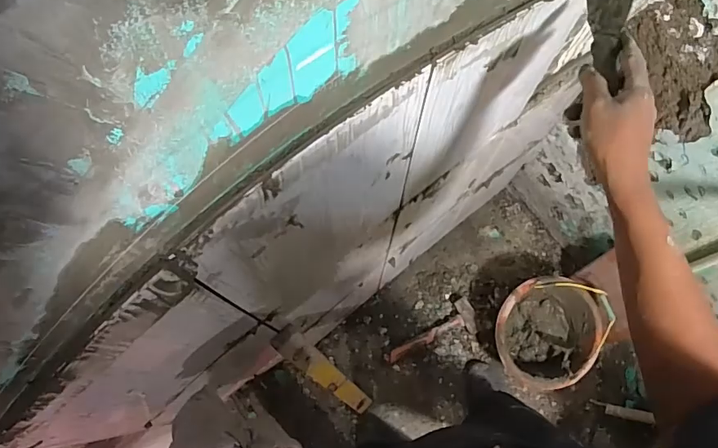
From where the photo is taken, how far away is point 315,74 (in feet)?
1.04

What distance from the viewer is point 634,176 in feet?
1.15

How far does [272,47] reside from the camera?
0.854 feet

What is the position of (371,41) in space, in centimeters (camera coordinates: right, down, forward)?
(0.4, -12.2, 32.4)

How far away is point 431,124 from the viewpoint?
0.51 metres

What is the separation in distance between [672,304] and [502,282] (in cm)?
110.6

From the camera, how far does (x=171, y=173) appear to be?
288 millimetres

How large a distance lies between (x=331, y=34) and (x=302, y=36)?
2.3 centimetres

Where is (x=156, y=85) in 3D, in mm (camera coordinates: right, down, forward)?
(-98, -65, 220)

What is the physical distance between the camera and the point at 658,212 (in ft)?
1.13

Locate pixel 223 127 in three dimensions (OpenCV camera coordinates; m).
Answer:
(-0.082, -0.057, 0.290)

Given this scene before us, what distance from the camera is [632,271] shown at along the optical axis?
1.190 feet

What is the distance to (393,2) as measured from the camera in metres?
0.30

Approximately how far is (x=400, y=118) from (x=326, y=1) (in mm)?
198

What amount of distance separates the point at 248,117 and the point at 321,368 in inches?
29.55

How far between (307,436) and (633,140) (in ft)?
3.87

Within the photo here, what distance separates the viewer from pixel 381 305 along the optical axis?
1.40 meters
